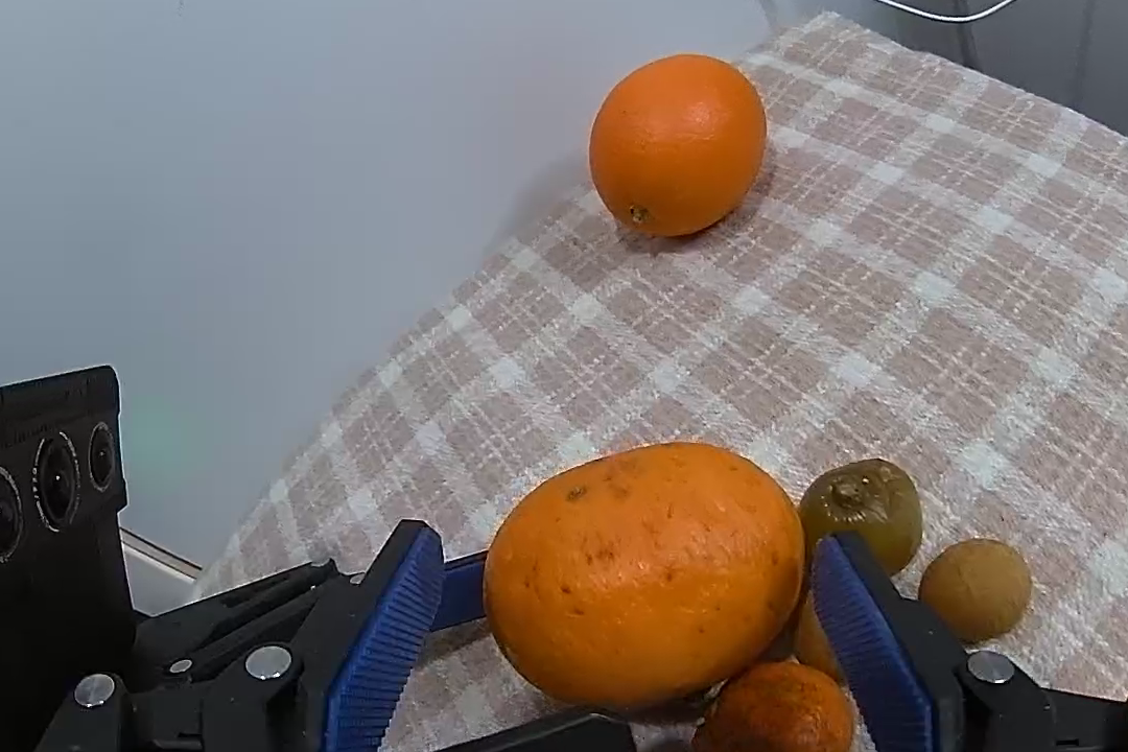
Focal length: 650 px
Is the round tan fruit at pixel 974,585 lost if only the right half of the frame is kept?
no
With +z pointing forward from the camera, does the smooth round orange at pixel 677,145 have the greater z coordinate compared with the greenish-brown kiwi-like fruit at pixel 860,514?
yes
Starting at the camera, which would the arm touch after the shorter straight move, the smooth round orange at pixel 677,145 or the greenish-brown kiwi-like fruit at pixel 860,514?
the greenish-brown kiwi-like fruit
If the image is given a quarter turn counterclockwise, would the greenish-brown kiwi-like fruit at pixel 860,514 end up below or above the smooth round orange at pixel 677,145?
above
